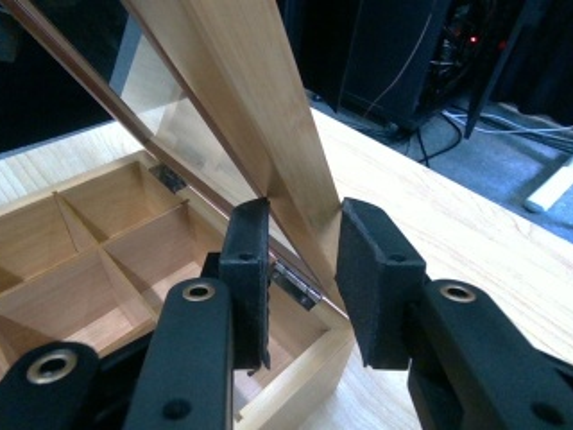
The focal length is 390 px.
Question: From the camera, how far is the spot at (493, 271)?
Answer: About 35.7 centimetres.

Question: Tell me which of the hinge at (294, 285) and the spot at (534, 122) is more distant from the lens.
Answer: The spot at (534, 122).

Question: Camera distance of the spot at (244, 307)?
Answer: About 7.4 centimetres.

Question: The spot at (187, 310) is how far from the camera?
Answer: About 6.4 centimetres.

